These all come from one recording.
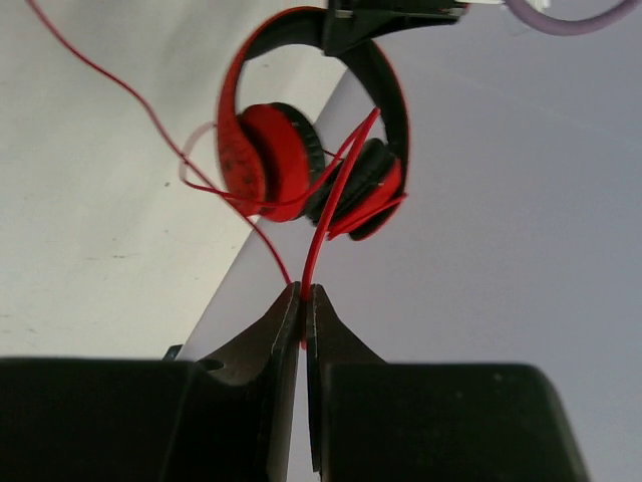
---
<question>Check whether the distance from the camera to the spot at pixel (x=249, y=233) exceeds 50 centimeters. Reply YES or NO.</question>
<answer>YES</answer>
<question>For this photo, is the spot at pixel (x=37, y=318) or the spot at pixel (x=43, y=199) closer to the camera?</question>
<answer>The spot at pixel (x=43, y=199)</answer>
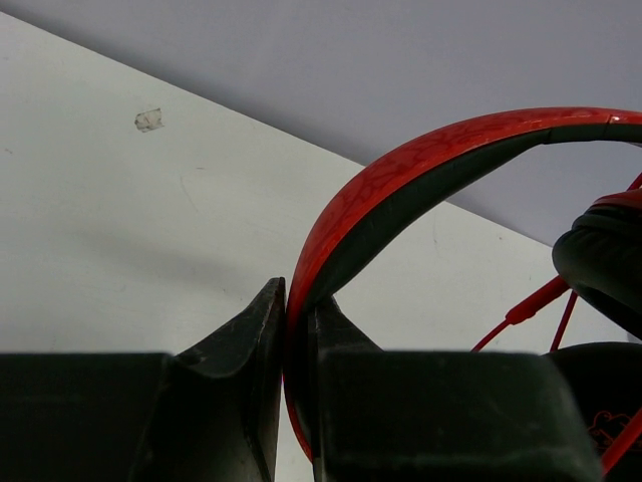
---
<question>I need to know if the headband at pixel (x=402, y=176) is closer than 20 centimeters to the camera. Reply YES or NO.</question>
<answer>YES</answer>
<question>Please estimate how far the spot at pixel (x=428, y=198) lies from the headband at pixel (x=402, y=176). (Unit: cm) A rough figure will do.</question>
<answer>1 centimeter</answer>
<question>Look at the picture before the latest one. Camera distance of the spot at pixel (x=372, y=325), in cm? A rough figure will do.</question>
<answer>60 centimeters</answer>
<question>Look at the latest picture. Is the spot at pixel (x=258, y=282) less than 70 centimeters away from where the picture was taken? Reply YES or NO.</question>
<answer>YES</answer>
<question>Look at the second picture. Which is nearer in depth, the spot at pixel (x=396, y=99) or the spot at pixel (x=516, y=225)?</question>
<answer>The spot at pixel (x=396, y=99)</answer>
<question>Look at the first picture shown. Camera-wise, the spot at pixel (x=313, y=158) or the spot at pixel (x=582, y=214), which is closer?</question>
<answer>The spot at pixel (x=313, y=158)</answer>
